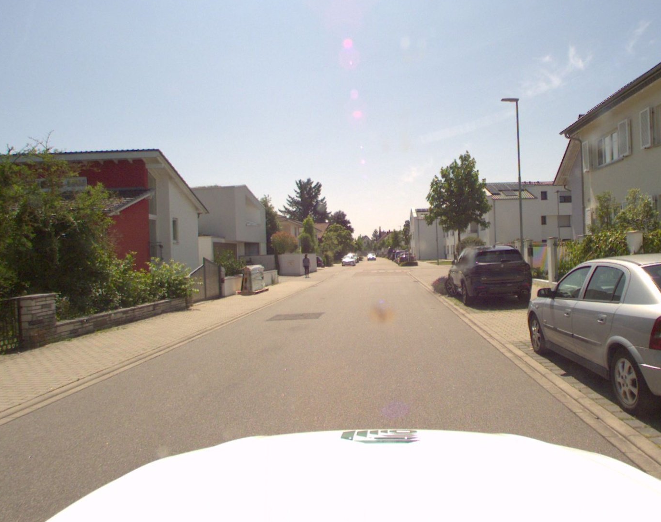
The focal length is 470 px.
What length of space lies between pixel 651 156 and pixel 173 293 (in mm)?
16255

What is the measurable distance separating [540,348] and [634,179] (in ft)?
42.2

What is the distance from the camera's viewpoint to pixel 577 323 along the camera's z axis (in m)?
5.00

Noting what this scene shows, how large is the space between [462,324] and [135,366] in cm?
644

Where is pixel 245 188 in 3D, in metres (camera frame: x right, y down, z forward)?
(-6.58, -5.70, 37.81)

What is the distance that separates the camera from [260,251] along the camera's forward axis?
140ft

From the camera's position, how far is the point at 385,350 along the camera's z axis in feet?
24.7

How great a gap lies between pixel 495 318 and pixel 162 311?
30.3ft

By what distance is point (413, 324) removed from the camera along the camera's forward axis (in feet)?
34.1

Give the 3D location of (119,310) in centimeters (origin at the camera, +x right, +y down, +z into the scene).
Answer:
(-509, 120, 1199)

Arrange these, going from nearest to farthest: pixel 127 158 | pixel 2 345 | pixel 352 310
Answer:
pixel 2 345
pixel 352 310
pixel 127 158

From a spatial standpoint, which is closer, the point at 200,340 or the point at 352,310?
the point at 200,340

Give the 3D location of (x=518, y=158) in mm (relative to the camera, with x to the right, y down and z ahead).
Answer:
(8328, -4479, 19812)

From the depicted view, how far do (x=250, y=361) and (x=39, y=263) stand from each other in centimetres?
721

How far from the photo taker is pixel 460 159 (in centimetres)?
1793

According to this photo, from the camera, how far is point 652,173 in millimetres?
14712

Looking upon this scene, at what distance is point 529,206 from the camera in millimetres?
52932

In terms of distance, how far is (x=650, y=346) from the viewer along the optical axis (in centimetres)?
375

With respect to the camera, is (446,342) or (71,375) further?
(446,342)

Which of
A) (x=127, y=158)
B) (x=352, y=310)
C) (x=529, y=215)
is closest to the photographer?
(x=352, y=310)

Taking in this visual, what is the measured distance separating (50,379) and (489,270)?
9.97m

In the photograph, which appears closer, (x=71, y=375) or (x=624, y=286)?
(x=624, y=286)

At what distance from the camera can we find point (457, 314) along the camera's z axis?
11738 mm
